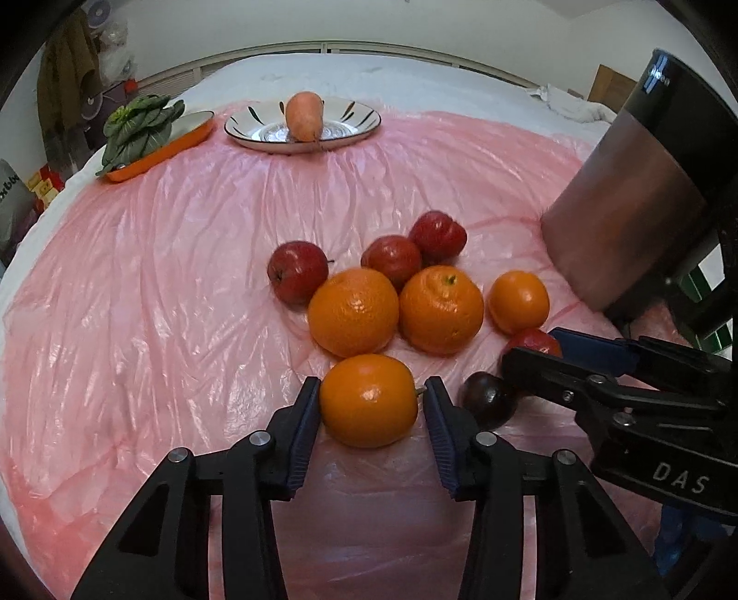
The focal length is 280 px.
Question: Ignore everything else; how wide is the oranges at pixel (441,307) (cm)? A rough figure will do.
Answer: 4 centimeters.

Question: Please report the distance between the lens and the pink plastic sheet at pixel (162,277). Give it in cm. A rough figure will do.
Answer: 13 centimeters.

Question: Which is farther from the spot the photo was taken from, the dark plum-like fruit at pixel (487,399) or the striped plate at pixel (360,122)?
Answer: The striped plate.

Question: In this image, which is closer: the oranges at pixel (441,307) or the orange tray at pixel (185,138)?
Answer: The oranges.

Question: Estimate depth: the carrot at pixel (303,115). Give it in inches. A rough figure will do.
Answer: 9 inches.

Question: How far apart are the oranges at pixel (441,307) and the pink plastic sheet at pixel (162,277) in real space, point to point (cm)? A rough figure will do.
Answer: 15 centimeters.

